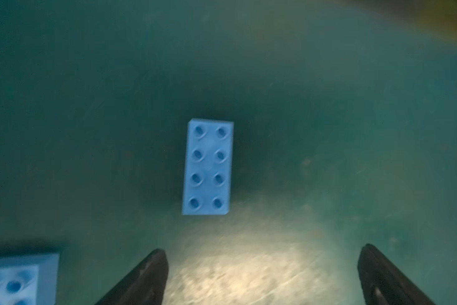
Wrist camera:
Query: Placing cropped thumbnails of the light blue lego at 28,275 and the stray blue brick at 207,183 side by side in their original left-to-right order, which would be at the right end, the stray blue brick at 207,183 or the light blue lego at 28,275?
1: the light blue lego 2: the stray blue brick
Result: 2: the stray blue brick
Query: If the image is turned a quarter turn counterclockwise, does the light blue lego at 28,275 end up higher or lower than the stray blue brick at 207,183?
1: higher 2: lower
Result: 2: lower
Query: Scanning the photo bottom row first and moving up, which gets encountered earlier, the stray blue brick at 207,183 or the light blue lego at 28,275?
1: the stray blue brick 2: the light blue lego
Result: 2: the light blue lego
